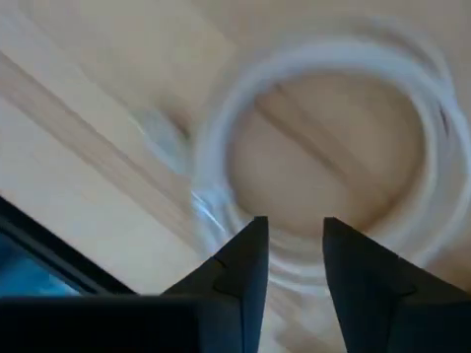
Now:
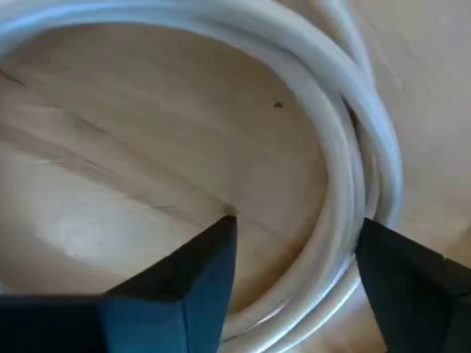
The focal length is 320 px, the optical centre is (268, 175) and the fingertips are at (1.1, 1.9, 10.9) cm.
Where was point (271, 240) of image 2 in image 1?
[379, 191]
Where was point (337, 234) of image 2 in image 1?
[420, 202]
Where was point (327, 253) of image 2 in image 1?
[410, 215]
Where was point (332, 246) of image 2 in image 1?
[414, 210]
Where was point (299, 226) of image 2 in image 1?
[399, 184]
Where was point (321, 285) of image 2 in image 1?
[401, 233]
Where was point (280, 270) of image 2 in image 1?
[376, 217]
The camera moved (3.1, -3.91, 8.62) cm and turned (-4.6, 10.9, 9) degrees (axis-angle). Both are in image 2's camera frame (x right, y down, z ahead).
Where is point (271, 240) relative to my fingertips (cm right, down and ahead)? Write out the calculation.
Match in image 1: (379, 191)
Lens distortion: small
With the camera's turn undone = (379, 191) rotated by (4.6, -10.9, -9) degrees = (314, 153)
Parallax in y = 153 - 240 = -87 px
Pixels from centre = 153 - 175 = -22 px
Depth = (focal length * move down - pixels from centre * move ahead) / parallax = (320 * (-3.91) - (-22) * 8.62) / (-87) = (-1251.2 - (-189.64)) / (-87) = -1061.56 / (-87) = 12.2 cm
Right of the camera = (x - centre x) * depth / focal length = (271 - 268) * 12.2 / 320 = 0.1 cm
Down from the camera = (y - centre y) * depth / focal length = (240 - 175) * 12.2 / 320 = 2.5 cm
Offset = (right, down, depth) - fingertips = (0.1, 2.5, 12.2) - (1.1, 1.9, 10.9) = (-1.0, 0.6, 1.3) cm
Is that point where the fingertips would close? maybe
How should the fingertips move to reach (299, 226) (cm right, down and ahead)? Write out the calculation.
Match in image 1: (399, 184)
Lens distortion: small
With the camera's turn undone = (399, 184) rotated by (4.6, -10.9, -9) degrees = (331, 144)
Parallax in y = 144 - 226 = -82 px
Pixels from centre = 144 - 175 = -31 px
Depth = (focal length * move down - pixels from centre * move ahead) / parallax = (320 * (-3.91) - (-31) * 8.62) / (-82) = (-1251.2 - (-267.22)) / (-82) = -983.98 / (-82) = 12.0 cm
Right of the camera = (x - centre x) * depth / focal length = (299 - 268) * 12.0 / 320 = 1.2 cm
Down from the camera = (y - centre y) * depth / focal length = (226 - 175) * 12.0 / 320 = 1.9 cm
Offset = (right, down, depth) - fingertips = (1.2, 1.9, 12.0) - (1.1, 1.9, 10.9) = (0.1, 0.0, 1.1) cm
Is that point where the fingertips would close? maybe
